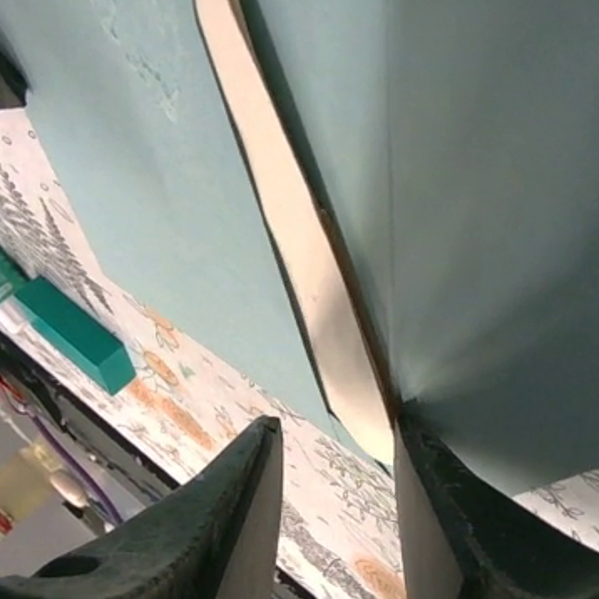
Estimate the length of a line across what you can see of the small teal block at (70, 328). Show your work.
True size ~ 5.6 cm
Opposite edges: (22, 286), (129, 380)
Size in pixels = sqrt((129 - 22)**2 + (380 - 286)**2) = 142 px
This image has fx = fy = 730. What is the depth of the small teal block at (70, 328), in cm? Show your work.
Distance from the camera = focal length * true size / size in pixels = 730 * 5.6 / 142 = 28.8 cm
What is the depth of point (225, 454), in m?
0.115
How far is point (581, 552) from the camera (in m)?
0.077
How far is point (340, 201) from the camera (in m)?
0.115
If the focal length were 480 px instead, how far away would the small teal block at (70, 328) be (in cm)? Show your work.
Distance from the camera = focal length * true size / size in pixels = 480 * 5.6 / 142 = 18.9 cm
